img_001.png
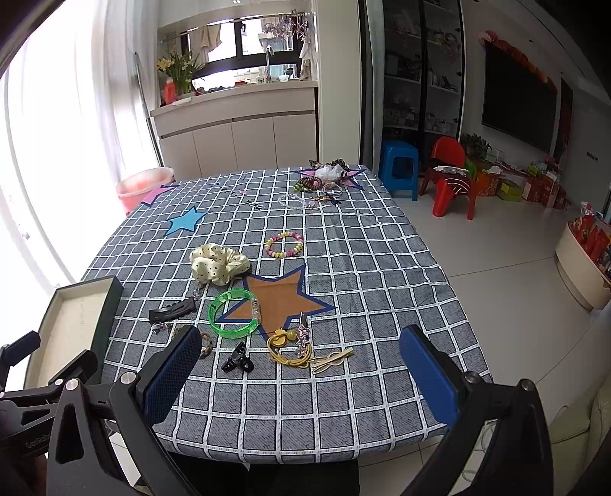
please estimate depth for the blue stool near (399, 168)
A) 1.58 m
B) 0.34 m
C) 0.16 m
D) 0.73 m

A) 1.58 m

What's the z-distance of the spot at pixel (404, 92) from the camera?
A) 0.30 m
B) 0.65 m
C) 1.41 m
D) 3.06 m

C) 1.41 m

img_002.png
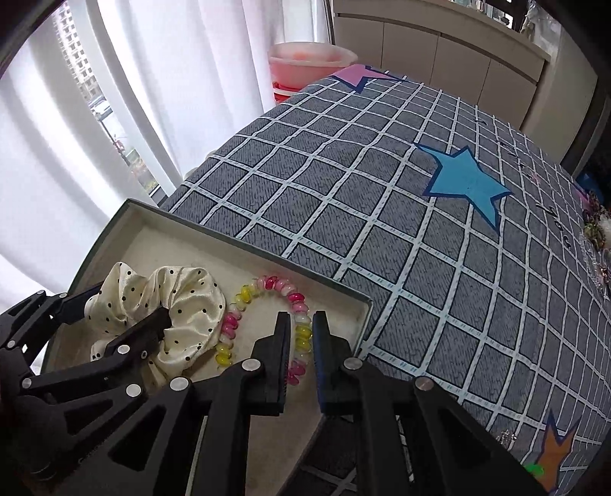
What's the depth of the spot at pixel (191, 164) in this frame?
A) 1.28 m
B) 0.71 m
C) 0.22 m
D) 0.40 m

B) 0.71 m

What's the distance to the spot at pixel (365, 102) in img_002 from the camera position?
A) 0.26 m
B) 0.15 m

A) 0.26 m

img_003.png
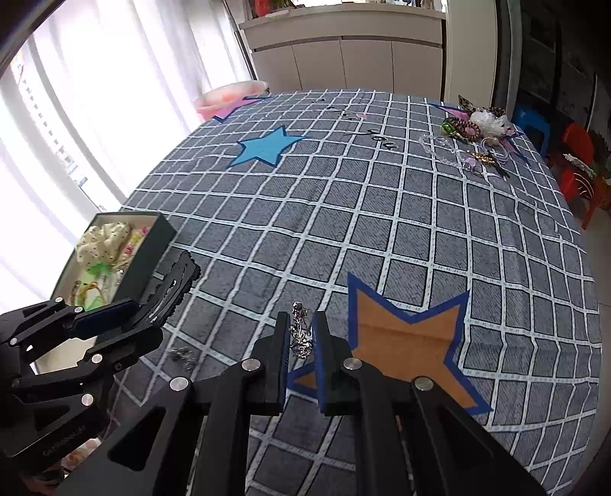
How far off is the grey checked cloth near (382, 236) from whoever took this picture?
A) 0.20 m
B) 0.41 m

A) 0.20 m

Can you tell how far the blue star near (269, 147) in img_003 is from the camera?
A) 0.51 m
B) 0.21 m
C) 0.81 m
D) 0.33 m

D) 0.33 m

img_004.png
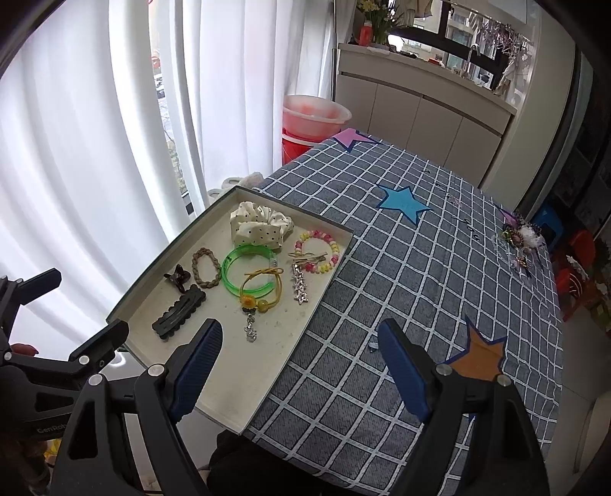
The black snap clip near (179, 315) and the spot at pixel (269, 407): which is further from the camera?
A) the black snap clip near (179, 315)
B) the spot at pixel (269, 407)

A) the black snap clip near (179, 315)

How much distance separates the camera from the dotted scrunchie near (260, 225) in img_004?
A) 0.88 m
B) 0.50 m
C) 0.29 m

C) 0.29 m

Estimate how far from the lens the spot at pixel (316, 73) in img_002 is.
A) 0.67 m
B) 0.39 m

A) 0.67 m

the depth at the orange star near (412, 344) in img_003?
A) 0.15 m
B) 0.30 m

A) 0.15 m

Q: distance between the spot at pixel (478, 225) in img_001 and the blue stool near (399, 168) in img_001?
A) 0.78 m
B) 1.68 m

A) 0.78 m

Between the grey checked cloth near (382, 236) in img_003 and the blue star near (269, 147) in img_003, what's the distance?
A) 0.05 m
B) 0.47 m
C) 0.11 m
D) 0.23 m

D) 0.23 m

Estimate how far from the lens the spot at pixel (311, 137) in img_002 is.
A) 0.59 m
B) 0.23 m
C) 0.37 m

B) 0.23 m

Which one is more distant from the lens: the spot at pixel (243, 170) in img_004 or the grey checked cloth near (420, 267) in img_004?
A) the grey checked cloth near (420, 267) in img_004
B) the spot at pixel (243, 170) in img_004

B) the spot at pixel (243, 170) in img_004

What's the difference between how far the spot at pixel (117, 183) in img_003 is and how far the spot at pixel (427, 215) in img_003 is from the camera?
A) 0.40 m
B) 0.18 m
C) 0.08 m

A) 0.40 m

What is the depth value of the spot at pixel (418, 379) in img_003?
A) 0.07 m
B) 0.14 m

A) 0.07 m

